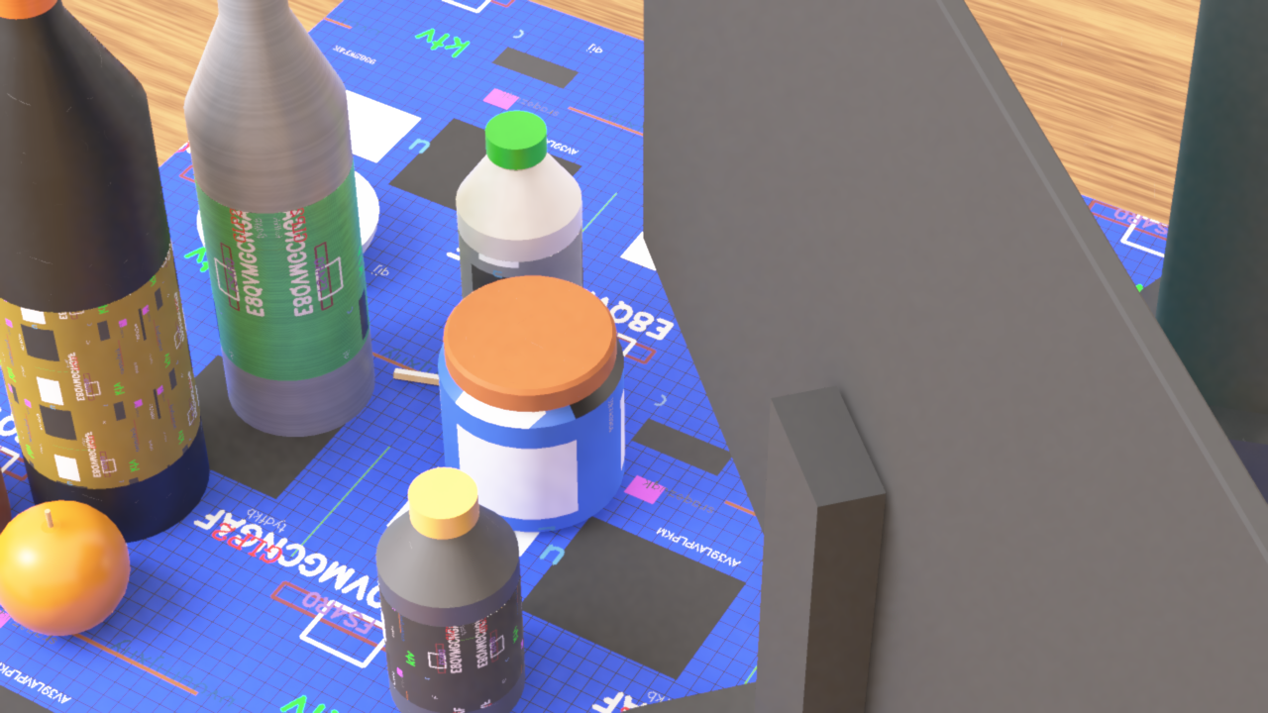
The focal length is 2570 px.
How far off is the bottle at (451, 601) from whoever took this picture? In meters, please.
1.11 meters
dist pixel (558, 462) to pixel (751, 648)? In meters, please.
0.13 meters
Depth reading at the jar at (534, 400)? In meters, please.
1.19 meters
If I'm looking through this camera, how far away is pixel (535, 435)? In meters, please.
1.20 meters
